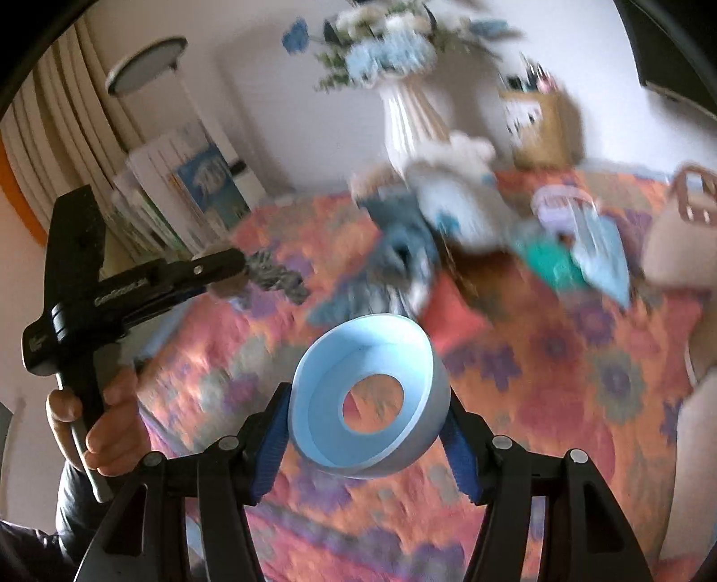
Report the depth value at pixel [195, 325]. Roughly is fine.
329 mm.

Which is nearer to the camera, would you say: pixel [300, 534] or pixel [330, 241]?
Pixel [300, 534].

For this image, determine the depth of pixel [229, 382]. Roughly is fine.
231 mm.

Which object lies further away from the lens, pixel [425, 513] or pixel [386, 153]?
Pixel [386, 153].

